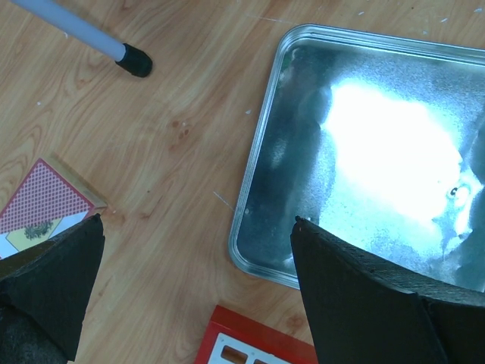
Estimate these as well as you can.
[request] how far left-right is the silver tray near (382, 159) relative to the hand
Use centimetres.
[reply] Maybe 13.1 cm right.
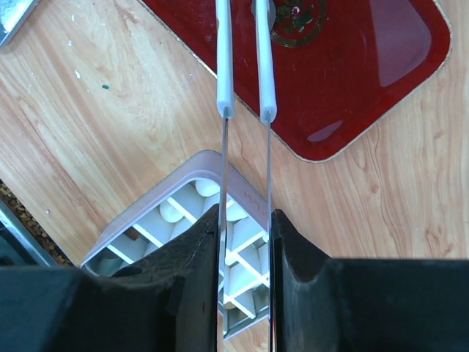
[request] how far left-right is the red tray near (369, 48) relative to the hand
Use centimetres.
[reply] Maybe 10.2 cm right.
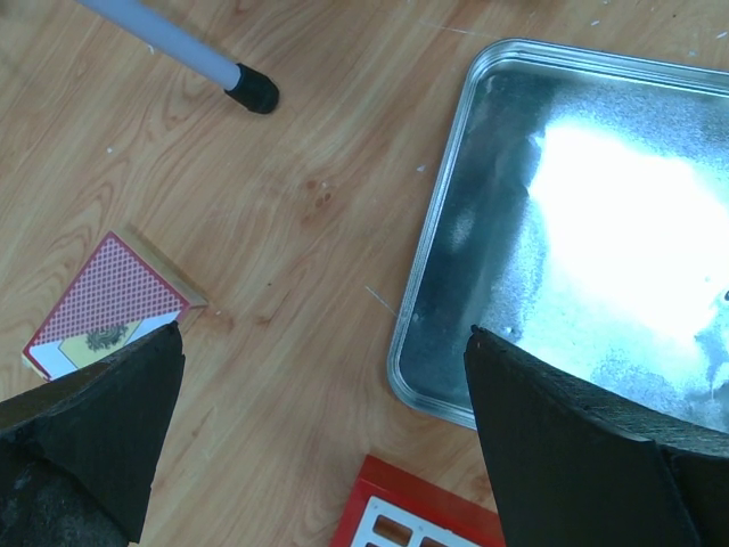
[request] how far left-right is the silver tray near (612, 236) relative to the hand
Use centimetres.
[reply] Maybe 13.6 cm right.
